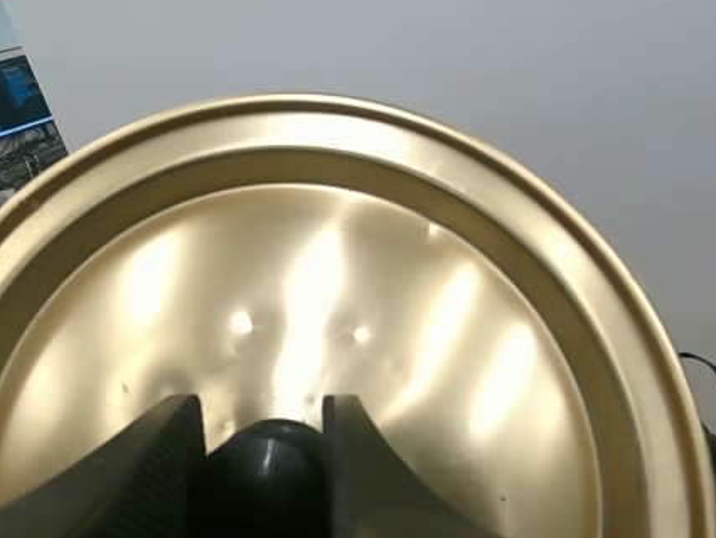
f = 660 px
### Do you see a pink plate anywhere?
no

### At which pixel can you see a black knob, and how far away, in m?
(x=263, y=520), 0.112 meters

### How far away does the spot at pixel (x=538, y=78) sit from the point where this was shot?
0.497 meters

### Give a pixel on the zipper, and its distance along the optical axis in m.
not in this picture

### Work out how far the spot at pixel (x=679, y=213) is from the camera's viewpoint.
0.513 meters

